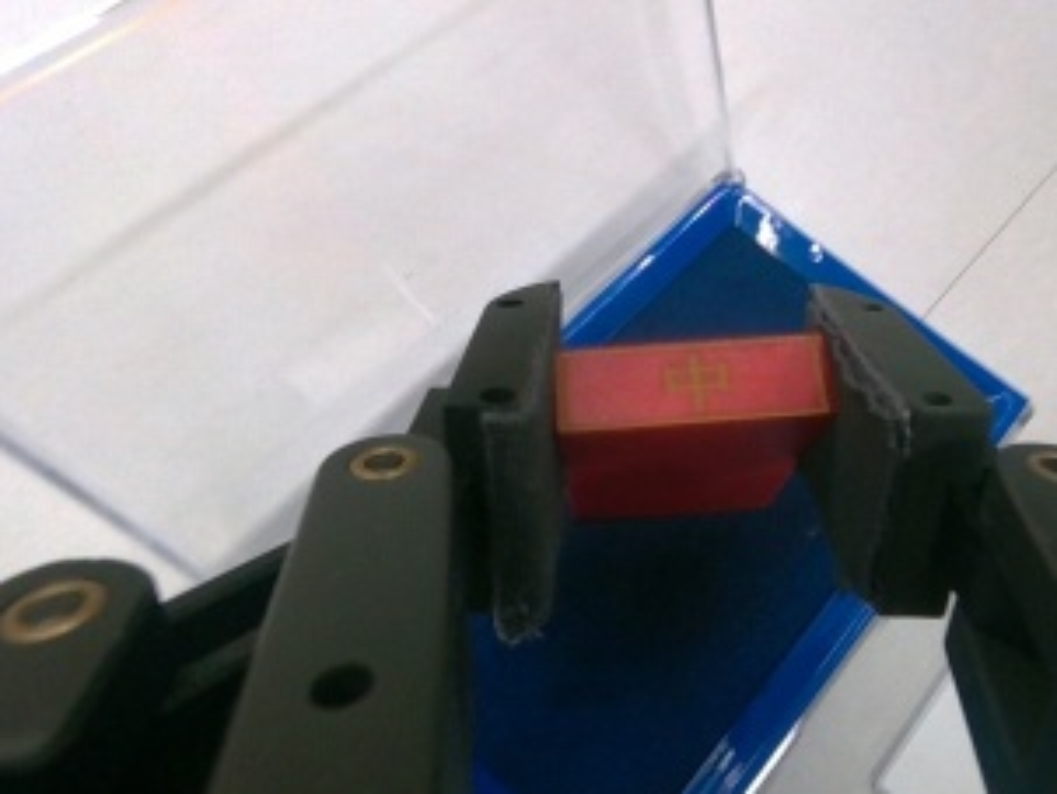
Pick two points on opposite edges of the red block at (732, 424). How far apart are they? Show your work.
Actual span ≈ 3.5 cm
Edges: (562, 435), (827, 418)
Span in pixels = √((827 - 562)² + (435 - 418)²) = 266 px
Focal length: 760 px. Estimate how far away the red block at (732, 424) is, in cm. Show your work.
Depth = focal length × actual span / span in pixels = 760 × 3.5 / 266 = 10.0 cm
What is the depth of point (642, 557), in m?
0.14
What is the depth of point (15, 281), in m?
0.17
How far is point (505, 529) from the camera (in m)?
0.08
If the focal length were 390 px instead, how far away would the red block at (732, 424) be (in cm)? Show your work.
Depth = focal length × actual span / span in pixels = 390 × 3.5 / 266 = 5.1 cm
